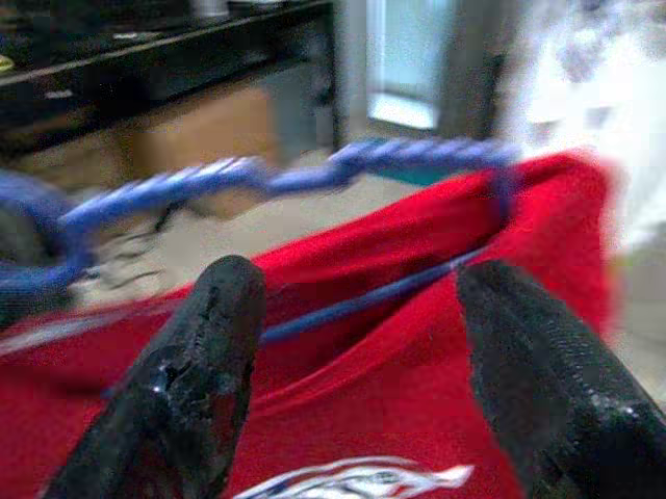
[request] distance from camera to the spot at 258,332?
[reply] ~3.6 inches
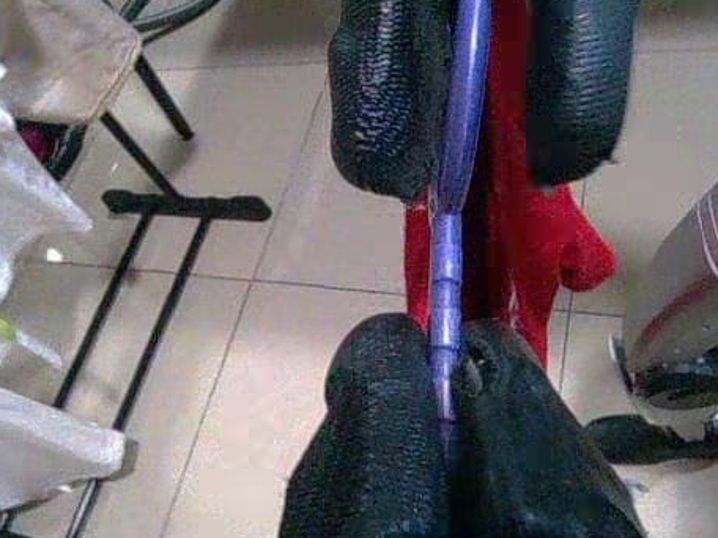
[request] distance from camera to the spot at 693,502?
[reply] ~30.0 inches
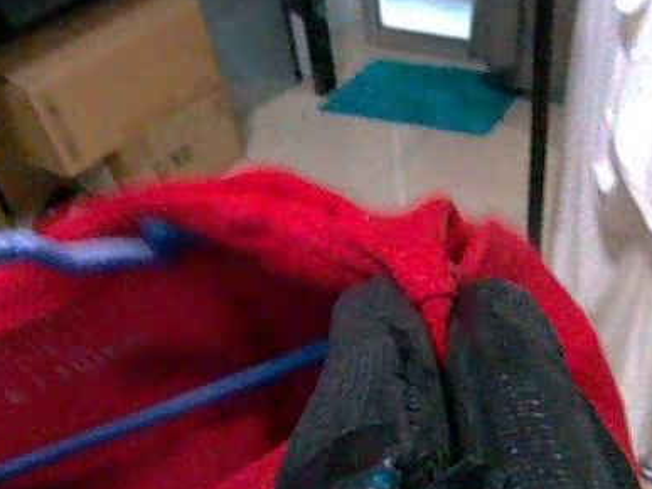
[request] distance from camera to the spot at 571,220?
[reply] ~32.8 inches
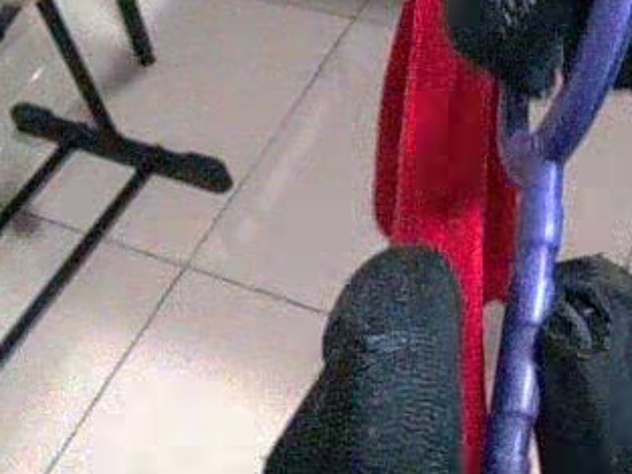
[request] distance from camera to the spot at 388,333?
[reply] ~2.9 inches
